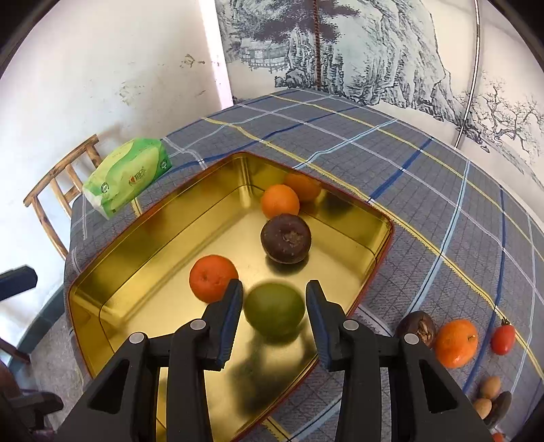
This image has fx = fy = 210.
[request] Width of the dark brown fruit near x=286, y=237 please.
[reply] Roughly 4.1 cm
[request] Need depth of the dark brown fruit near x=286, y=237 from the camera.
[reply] Roughly 16.5 cm
